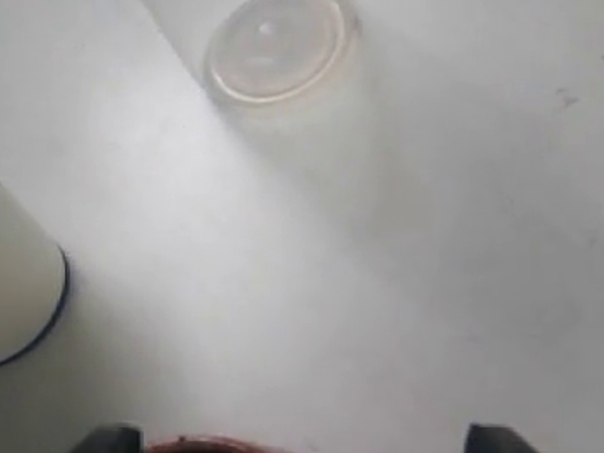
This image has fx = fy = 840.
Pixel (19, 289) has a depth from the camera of 256 mm.
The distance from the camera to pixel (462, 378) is 230 mm.
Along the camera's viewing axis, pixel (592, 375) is 221 mm out.
